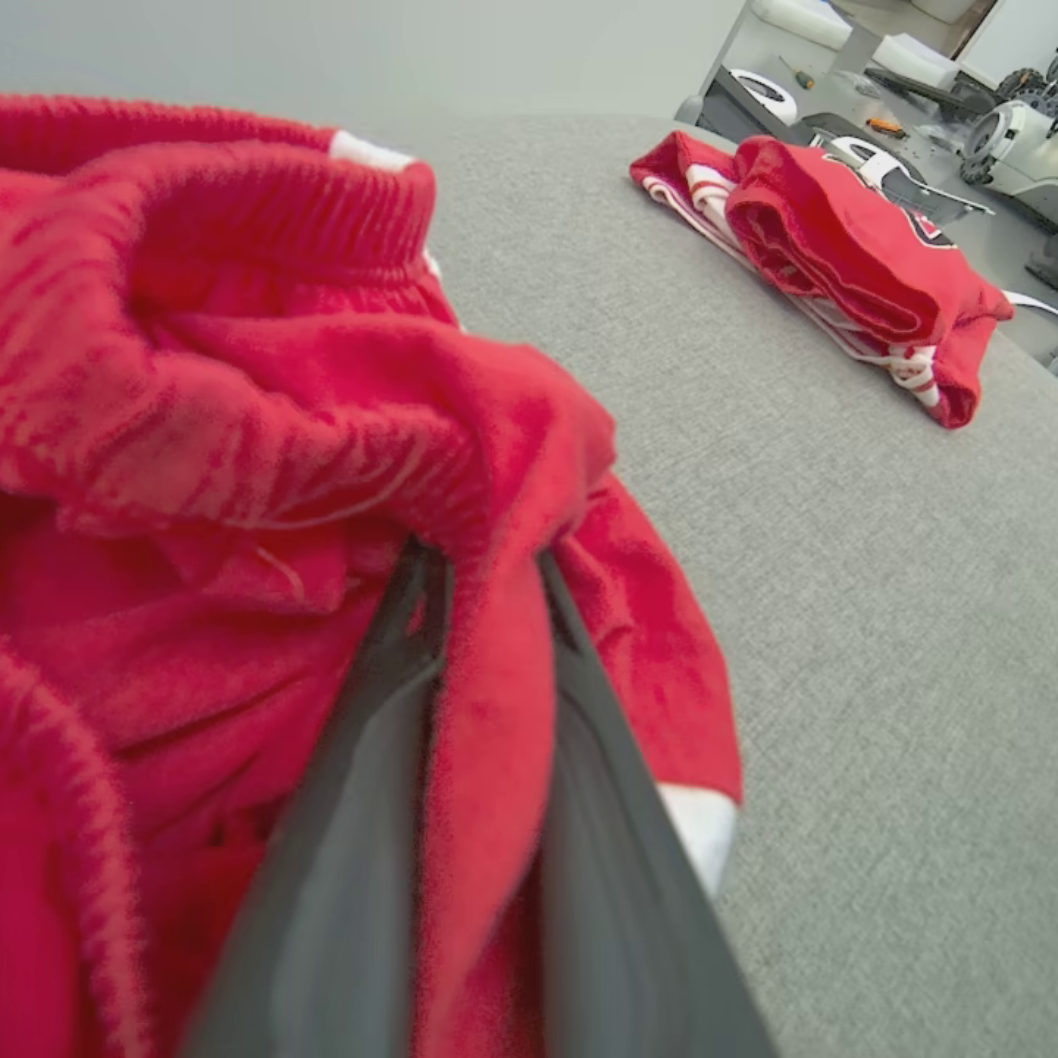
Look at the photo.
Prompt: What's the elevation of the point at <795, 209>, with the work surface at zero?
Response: 3.0 centimeters

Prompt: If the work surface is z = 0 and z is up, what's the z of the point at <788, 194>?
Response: 3.2 centimeters

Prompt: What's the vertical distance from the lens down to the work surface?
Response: 13.6 centimeters

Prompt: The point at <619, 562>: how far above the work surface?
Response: 5.8 centimeters

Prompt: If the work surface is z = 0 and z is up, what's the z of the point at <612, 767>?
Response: 7.7 centimeters

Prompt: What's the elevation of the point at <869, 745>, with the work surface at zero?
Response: 0.0 centimeters

